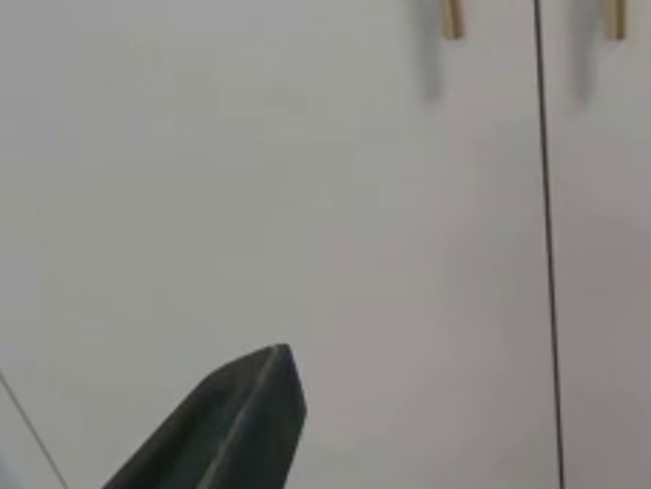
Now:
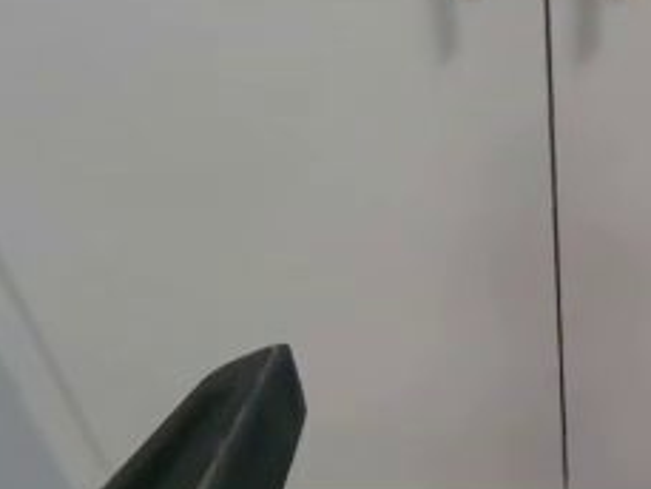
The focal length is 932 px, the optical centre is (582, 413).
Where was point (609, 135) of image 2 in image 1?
[607, 180]
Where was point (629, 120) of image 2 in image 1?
[628, 166]
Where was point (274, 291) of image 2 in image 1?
[255, 340]
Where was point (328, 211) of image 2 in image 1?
[310, 260]
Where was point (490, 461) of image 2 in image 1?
out of view
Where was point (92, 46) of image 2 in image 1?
[54, 92]
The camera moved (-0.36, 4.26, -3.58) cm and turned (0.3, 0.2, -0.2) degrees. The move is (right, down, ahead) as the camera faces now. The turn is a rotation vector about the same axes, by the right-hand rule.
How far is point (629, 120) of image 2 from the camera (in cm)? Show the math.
Same point in image 1: (628, 166)
Lens distortion: small
Without the rotation = (628, 166) rotated by (-0.3, -0.2, 0.2) degrees = (626, 171)
Disparity in y = 171 - 120 = 51 px
Pixels from centre = 171 - 413 = -242 px
Depth = (focal length * move down - pixels from centre * move ahead) / disparity = (932 * 4.26 - (-242) * (-3.58)) / 51 = (3970.32 - 866.36) / 51 = 3103.96 / 51 = 60.9 cm
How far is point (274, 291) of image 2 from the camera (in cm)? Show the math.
Same point in image 1: (255, 340)
Lens distortion: small
Without the rotation = (255, 340) rotated by (-0.3, -0.2, 0.2) degrees = (252, 344)
Disparity in y = 344 - 291 = 53 px
Pixels from centre = 344 - 413 = -69 px
Depth = (focal length * move down - pixels from centre * move ahead) / disparity = (932 * 4.26 - (-69) * (-3.58)) / 53 = (3970.32 - 247.02) / 53 = 3723.3 / 53 = 70.3 cm
